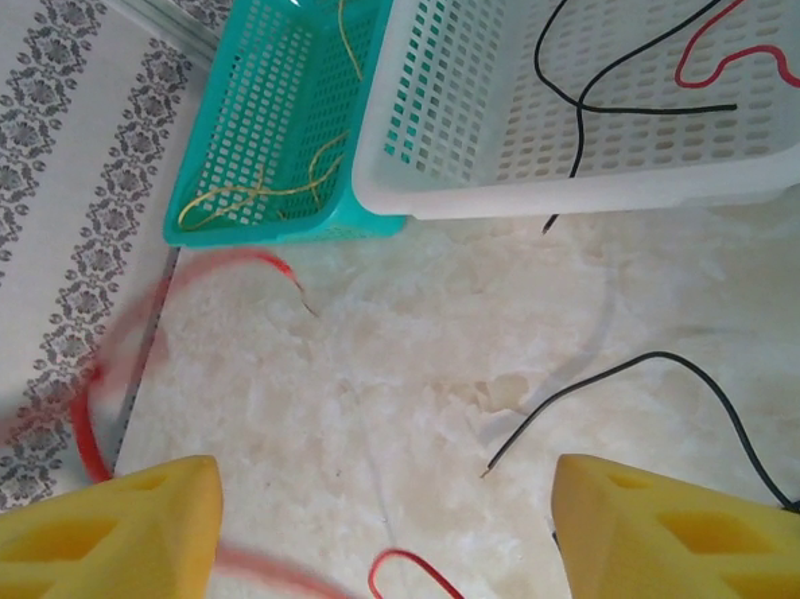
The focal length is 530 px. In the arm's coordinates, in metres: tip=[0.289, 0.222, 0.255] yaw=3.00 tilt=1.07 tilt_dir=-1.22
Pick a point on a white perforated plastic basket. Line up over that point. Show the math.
White perforated plastic basket: pixel (492, 86)
Spot straight below the gripper: (705, 509)
Gap right in the image ≈ -0.074 m
Gap up in the image ≈ 0.308 m
Image right, in the arm's axes = (cos(yaw), sin(yaw)) = (cos(3.00), sin(3.00)) = (-0.990, 0.141)
Image up, in the arm's axes = (-sin(yaw), cos(yaw)) = (-0.141, -0.990)
Move = gap right × image right + gap up × image up = -0.074 × (-0.990, 0.141) + 0.308 × (-0.141, -0.990) = (0.030, -0.315) m
Goal = tip + move = (0.289, 0.222) + (0.030, -0.315) = (0.319, -0.093) m
Length of the move = √(0.030² + (-0.315)²) = 0.316 m
Lined up before moving (within 0.02 m)? 0.316 ≥ 0.02, so no
